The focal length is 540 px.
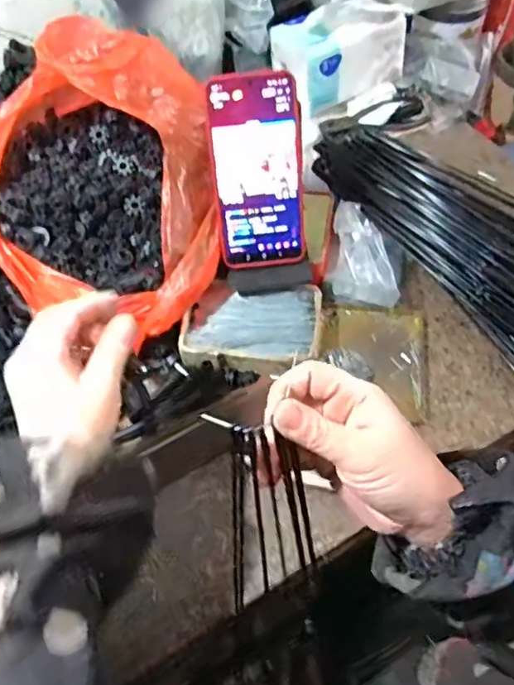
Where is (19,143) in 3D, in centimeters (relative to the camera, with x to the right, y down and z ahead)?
(-23.3, -19.5, 52.3)

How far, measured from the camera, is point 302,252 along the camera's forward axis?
0.504 meters

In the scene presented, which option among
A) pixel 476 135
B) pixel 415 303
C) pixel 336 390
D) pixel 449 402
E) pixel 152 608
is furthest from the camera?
pixel 476 135

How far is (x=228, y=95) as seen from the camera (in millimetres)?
436

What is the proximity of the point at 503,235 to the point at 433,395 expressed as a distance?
0.179 meters

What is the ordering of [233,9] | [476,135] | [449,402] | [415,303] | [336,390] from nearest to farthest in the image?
[336,390], [449,402], [415,303], [233,9], [476,135]

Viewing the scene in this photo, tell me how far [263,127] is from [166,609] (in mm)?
396

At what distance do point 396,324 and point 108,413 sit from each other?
0.320 meters

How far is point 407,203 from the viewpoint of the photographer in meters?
0.545

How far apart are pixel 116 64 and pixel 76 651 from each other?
0.435 metres

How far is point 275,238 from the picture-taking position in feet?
1.629

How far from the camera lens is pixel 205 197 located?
1.579 ft

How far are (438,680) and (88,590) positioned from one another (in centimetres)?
31.1

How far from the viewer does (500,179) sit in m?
0.648

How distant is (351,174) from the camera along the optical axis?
1.854ft

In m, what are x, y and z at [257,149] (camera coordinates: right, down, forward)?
(0.000, -0.167, 0.459)

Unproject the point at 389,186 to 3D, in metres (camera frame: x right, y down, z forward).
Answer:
(0.139, -0.164, 0.556)

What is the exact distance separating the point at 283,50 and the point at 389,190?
24.6cm

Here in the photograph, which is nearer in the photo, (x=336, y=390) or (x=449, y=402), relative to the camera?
(x=336, y=390)

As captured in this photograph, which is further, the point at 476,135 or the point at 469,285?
the point at 476,135

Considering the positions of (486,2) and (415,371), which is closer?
(415,371)

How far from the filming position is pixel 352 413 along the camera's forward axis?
295 mm

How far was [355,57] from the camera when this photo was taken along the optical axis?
2.087ft
